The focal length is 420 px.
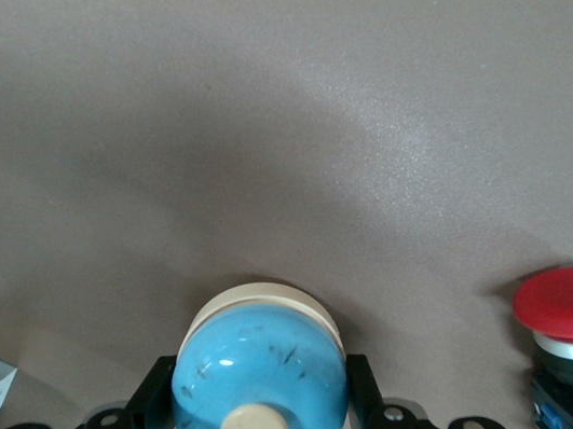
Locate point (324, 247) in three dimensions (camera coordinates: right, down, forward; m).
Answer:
(0.014, 0.012, 0.155)

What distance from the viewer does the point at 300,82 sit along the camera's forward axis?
0.145 meters

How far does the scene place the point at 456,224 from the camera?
0.503 ft

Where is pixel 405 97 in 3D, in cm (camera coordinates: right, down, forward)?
(4.2, -4.1, 14.6)

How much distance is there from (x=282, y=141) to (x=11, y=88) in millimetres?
96

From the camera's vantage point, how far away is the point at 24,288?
0.520ft

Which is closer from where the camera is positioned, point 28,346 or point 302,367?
point 302,367

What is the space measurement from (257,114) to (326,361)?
0.085 m

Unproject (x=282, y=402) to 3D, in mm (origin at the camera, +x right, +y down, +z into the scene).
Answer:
(-1, 54, 118)

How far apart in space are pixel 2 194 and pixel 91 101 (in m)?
0.048

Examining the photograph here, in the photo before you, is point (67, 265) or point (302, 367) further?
point (67, 265)

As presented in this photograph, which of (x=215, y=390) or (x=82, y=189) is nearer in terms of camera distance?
(x=215, y=390)

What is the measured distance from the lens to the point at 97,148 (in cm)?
14.9

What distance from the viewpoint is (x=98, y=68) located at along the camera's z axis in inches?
5.70

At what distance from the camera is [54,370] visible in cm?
16.4

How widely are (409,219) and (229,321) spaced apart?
0.245 feet

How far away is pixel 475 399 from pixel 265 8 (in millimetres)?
168

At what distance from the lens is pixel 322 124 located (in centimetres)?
14.8

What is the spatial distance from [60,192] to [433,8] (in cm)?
14.6

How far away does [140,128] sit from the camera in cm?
14.8

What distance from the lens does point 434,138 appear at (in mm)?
148
